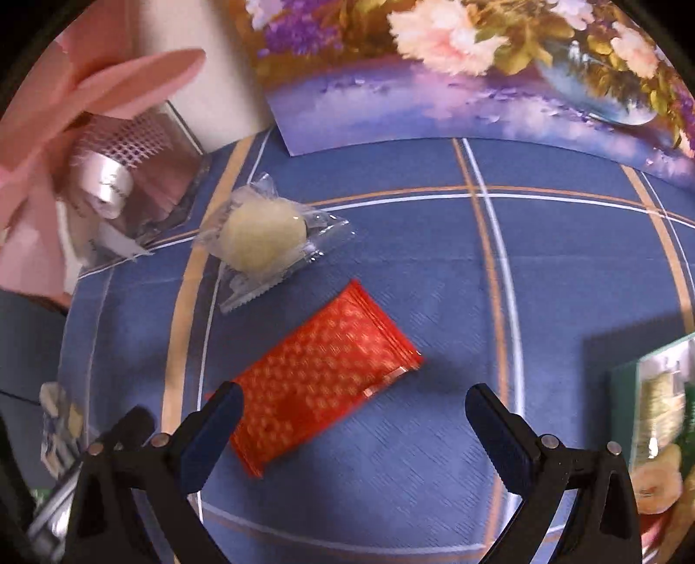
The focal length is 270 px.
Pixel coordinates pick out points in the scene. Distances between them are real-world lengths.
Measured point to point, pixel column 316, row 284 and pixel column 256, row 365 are 2.5 inches apart.
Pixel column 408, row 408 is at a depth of 5.1 inches.
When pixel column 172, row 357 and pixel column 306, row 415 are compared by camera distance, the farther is pixel column 172, row 357.
